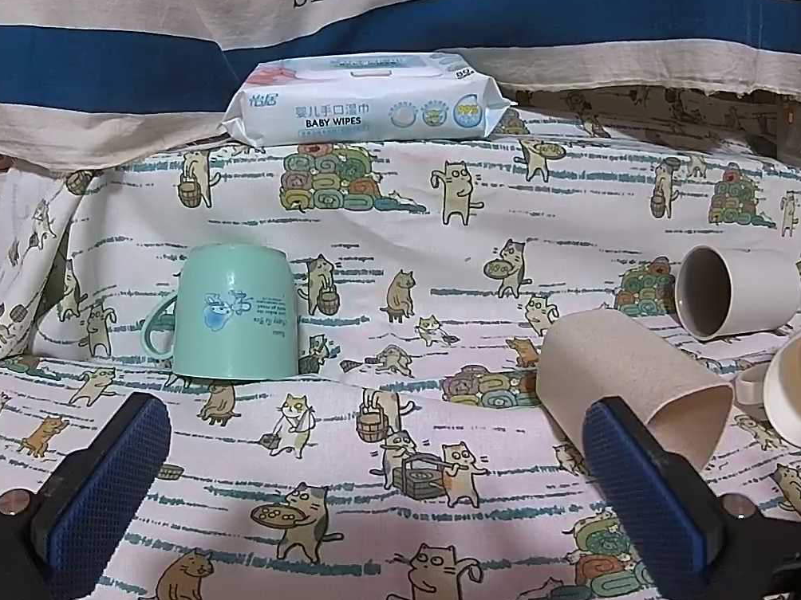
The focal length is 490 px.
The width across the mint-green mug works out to 3.4 inches.
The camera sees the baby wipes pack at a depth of 13.6 inches.
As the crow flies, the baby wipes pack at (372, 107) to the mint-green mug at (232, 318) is 7.0 inches.
